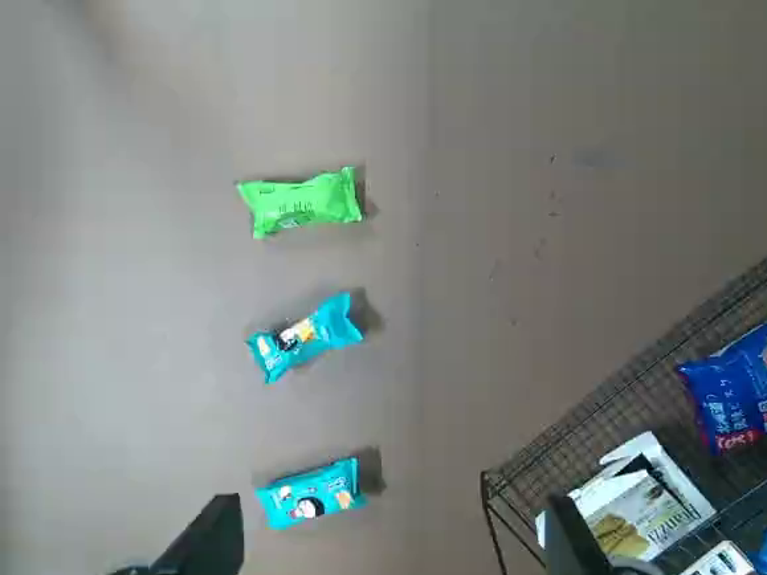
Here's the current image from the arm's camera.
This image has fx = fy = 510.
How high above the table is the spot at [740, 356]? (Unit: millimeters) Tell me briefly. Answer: Its height is 53 millimetres.
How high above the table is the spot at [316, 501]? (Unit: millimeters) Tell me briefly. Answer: It's 34 millimetres up.
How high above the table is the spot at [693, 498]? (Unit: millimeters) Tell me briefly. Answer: Its height is 51 millimetres.
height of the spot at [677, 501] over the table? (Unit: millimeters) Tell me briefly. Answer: Its height is 56 millimetres.
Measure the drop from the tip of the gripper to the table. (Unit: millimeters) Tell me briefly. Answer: The drop is 401 millimetres.
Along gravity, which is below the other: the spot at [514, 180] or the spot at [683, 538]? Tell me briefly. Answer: The spot at [514, 180] is lower.
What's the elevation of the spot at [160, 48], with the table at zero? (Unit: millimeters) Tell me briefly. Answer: It's 0 millimetres up.
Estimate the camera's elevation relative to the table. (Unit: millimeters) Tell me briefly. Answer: It's 546 millimetres up.
